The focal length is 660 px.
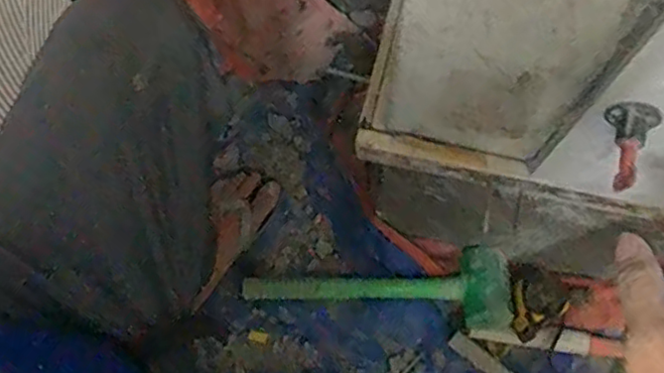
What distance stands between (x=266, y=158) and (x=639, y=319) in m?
0.707

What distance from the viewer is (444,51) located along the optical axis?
419 millimetres

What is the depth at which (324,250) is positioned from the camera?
93.4 cm

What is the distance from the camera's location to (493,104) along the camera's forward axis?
0.473 meters

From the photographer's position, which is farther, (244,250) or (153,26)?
(244,250)

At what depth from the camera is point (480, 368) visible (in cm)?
88.4

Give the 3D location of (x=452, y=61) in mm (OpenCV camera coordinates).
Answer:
(78, -81, 427)

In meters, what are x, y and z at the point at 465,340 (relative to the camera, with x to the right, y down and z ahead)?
(0.180, 0.207, 0.881)

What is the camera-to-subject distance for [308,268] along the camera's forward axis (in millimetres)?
927

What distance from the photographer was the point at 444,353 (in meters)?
0.886

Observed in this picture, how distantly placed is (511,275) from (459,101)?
1.426 ft

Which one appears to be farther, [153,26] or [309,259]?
[309,259]

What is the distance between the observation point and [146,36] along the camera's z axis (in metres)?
0.554

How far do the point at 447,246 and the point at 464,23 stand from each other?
0.541 metres

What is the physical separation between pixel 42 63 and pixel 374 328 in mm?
549

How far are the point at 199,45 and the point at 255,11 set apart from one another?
1.464 ft

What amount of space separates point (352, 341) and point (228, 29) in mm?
489

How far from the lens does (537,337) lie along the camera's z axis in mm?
876

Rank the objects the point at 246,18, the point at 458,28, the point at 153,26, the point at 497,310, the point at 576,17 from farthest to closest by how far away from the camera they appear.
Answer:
the point at 246,18
the point at 497,310
the point at 153,26
the point at 458,28
the point at 576,17

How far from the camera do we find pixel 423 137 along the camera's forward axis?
55.2 cm

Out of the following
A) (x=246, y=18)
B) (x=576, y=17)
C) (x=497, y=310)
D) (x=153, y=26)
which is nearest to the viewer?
(x=576, y=17)

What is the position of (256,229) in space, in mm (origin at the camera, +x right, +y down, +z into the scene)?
(-106, 61, 928)

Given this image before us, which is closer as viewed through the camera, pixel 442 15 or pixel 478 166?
pixel 442 15
